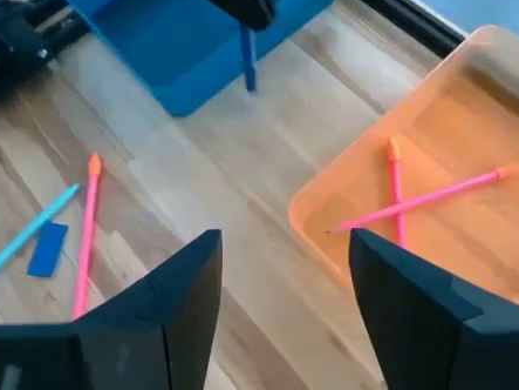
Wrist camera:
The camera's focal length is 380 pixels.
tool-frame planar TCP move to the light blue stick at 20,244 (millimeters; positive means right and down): (-234, +127)
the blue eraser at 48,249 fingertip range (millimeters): 323
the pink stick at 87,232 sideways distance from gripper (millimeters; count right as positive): -169
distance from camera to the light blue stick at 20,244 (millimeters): 358
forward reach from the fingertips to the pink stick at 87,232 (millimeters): 221
